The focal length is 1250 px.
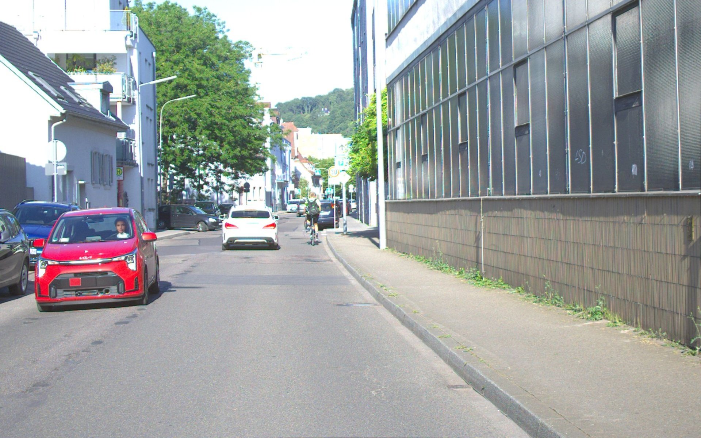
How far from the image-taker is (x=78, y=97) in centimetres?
4567

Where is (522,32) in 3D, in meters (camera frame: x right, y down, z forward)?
(2.49, -2.59, 17.89)

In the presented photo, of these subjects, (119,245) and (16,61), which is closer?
(119,245)

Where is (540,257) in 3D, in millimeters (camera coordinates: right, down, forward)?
(2568, 572, 16706)

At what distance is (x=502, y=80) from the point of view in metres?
19.9

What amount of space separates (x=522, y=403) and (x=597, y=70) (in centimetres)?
624

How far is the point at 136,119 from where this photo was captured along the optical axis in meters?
59.7

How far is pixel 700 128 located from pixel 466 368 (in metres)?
2.95

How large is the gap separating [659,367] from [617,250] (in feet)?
10.4

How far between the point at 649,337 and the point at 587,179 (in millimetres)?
3294

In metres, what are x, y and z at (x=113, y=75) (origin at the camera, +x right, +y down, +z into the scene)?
(-10.74, -6.31, 57.23)

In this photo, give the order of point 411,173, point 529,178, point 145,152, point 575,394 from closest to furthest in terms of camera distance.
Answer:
point 575,394
point 529,178
point 411,173
point 145,152

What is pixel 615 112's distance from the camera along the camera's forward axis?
1339 cm

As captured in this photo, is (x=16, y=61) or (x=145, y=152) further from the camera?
(x=145, y=152)

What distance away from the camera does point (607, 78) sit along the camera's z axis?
13727 millimetres

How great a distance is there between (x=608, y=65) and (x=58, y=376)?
672 cm

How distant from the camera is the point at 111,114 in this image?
163ft

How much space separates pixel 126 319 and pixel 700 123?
26.7ft

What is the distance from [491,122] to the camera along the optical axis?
21.1 meters

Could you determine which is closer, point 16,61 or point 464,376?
point 464,376

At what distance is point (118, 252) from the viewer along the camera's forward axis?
18408 millimetres

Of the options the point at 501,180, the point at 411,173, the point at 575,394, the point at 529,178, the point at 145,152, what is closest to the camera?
the point at 575,394

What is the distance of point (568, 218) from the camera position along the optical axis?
15243 mm
